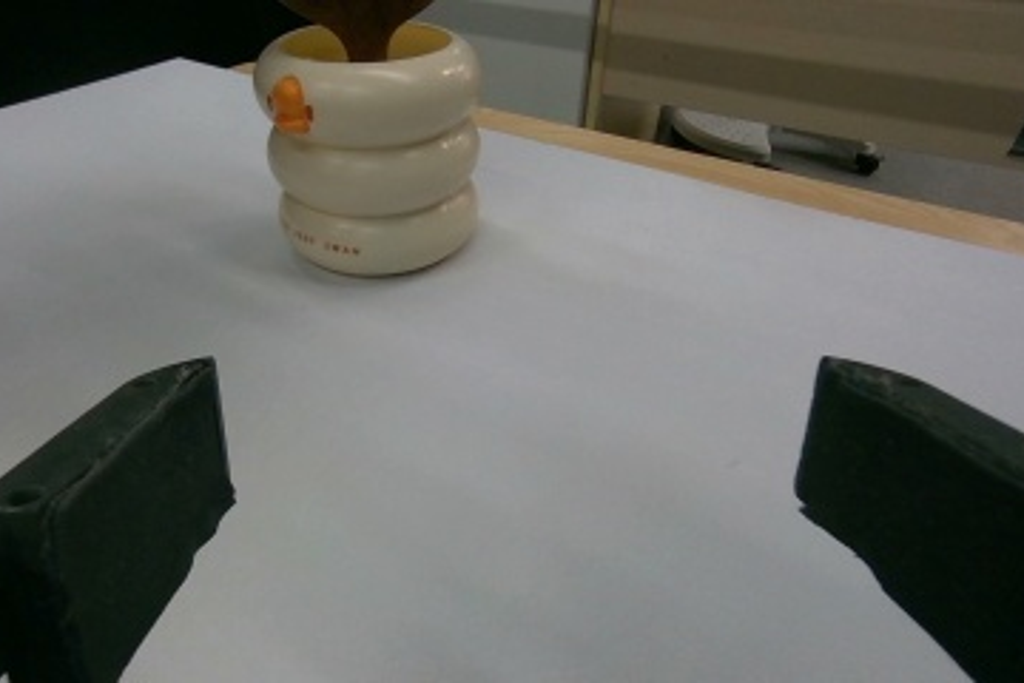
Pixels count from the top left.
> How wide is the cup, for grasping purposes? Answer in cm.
approximately 9.6 centimetres
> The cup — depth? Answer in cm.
approximately 25.7 centimetres
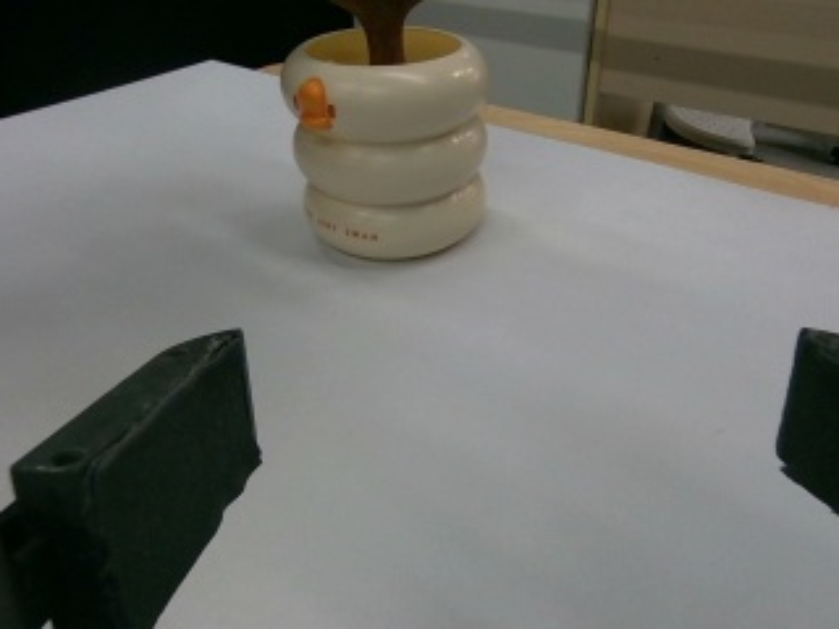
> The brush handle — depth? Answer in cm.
approximately 27.2 centimetres
